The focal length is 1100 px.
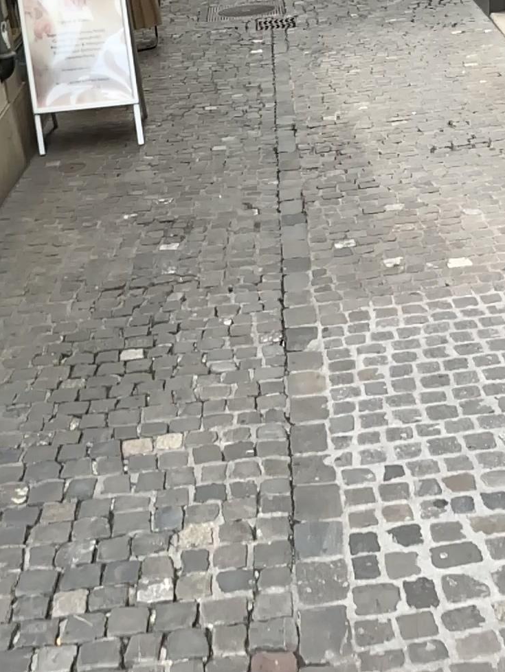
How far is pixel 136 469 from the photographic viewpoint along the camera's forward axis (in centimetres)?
323

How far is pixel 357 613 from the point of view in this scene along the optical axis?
252 cm

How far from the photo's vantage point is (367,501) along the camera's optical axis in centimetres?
294

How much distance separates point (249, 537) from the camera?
9.37ft

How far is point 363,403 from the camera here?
3.45m

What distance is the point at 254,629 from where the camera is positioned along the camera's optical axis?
8.26ft

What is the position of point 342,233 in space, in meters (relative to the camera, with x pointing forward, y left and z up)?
(4.86, -0.40, 0.46)

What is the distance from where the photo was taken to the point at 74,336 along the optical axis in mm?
4188

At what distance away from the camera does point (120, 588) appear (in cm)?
271

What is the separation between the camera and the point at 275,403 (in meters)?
3.52
